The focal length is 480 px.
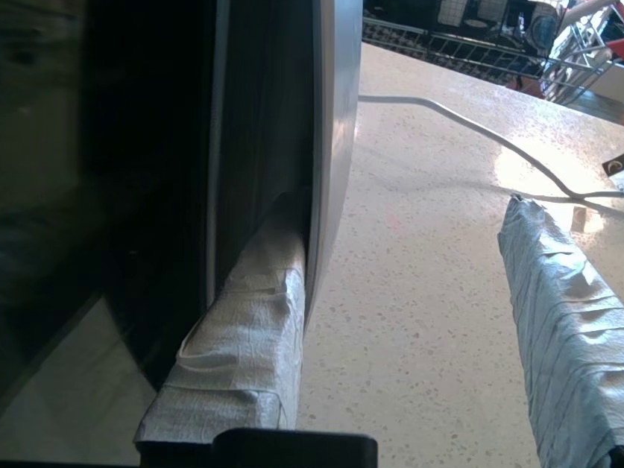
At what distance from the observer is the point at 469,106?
0.577m

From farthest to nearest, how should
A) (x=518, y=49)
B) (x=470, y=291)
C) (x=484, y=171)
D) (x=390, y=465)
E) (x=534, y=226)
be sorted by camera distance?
(x=518, y=49)
(x=484, y=171)
(x=470, y=291)
(x=390, y=465)
(x=534, y=226)

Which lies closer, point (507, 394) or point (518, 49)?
point (507, 394)

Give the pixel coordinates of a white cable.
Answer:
(485,130)

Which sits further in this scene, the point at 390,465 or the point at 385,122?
the point at 385,122

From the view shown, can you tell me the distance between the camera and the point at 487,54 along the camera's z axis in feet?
3.271

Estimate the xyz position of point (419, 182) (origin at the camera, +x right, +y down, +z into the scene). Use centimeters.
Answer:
(10.5, -4.9, 45.7)

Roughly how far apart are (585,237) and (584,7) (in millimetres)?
813

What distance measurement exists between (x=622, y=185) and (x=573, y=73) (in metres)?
0.601

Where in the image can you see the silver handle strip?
[335,136]

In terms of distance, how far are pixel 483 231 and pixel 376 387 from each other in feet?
0.651

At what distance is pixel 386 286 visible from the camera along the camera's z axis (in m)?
0.358

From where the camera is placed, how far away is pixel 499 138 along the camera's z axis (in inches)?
19.05

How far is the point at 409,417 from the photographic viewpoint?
278mm

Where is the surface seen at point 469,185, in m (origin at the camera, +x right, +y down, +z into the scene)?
(0.158, -0.049, 0.466)

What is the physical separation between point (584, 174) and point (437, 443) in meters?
0.388

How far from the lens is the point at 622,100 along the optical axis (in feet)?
6.852

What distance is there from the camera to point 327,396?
0.928 ft

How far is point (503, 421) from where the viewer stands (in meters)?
0.284
